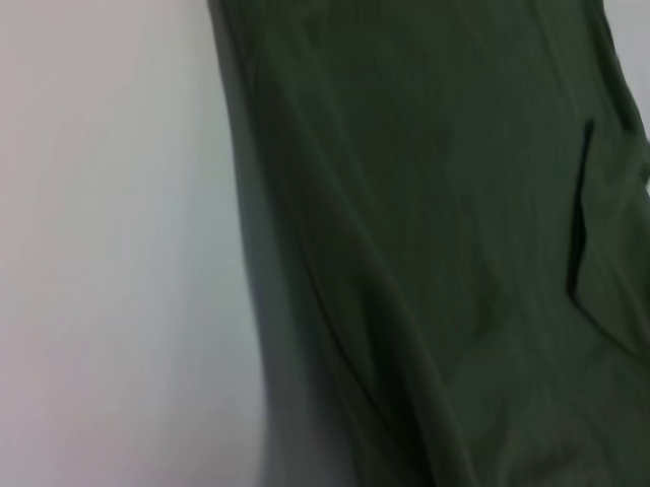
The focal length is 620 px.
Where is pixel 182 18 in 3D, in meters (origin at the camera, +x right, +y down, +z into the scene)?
(-0.051, -0.086, 0.234)

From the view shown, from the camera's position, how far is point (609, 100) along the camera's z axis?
1.891 ft

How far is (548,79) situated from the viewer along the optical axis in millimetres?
485

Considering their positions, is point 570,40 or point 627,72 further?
point 627,72

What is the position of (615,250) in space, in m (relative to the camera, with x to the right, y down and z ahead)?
(0.240, 0.002, 0.504)

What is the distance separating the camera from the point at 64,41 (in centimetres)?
19.8

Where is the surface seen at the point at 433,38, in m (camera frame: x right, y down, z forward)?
(0.070, -0.129, 0.382)

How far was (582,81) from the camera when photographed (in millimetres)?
539

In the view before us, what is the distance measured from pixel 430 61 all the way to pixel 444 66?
0.047 feet

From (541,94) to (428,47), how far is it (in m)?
0.142

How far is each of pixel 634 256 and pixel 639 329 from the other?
0.214 ft

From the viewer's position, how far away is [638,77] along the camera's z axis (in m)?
0.682

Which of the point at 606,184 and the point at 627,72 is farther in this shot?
the point at 627,72

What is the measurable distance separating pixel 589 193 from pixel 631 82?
0.781ft

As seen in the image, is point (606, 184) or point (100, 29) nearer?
point (100, 29)

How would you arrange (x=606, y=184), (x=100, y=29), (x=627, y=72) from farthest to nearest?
(x=627, y=72) > (x=606, y=184) > (x=100, y=29)

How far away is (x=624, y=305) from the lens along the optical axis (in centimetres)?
49.1

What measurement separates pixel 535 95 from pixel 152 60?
33.0 centimetres

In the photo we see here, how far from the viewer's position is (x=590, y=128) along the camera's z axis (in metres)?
0.530

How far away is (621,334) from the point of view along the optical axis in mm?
479

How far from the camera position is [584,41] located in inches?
22.25

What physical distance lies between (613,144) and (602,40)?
106 mm

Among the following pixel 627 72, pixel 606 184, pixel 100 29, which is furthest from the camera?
pixel 627 72
